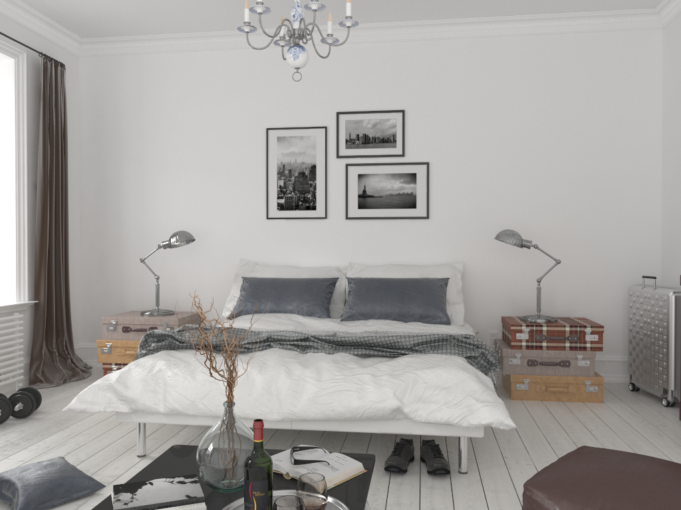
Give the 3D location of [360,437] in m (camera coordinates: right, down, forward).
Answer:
(0.11, 1.07, 3.43)

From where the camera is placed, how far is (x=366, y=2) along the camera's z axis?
4599 mm

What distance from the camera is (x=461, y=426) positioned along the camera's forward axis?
2669 mm

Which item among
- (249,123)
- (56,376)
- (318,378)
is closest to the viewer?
(318,378)

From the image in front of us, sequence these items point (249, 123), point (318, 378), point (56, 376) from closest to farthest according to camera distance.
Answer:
point (318, 378)
point (56, 376)
point (249, 123)

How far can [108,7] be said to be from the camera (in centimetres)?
470

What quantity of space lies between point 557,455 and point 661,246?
2.49 meters

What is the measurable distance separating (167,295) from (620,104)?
4.24 meters

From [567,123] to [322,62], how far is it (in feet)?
7.04

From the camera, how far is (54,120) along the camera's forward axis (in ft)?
16.2

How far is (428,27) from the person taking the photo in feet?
16.4

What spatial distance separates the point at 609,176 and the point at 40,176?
4665 mm

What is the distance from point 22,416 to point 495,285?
3.66 meters

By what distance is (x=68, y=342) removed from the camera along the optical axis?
5199mm

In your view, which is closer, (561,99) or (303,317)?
(303,317)

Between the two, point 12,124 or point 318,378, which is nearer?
point 318,378

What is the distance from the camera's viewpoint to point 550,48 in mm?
4910

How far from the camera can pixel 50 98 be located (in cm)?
492

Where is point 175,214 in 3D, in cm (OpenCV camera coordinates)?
(-151, -37, 538)

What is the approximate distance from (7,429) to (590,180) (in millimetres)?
4615

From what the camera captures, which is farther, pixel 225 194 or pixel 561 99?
pixel 225 194

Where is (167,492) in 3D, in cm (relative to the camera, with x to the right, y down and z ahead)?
(-53, 73, 181)

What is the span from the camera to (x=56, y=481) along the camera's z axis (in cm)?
253
